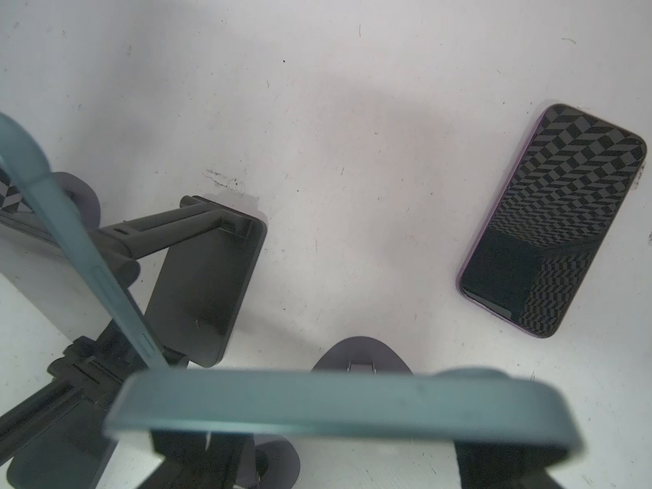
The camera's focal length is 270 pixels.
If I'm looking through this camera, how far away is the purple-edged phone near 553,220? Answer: around 18.6 cm
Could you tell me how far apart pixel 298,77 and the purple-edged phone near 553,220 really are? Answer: around 22.3 cm
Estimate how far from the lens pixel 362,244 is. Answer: around 21.2 cm
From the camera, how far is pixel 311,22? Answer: around 24.6 cm
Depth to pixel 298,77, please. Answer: around 24.0 cm
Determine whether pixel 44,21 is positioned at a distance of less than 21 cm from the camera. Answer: nope
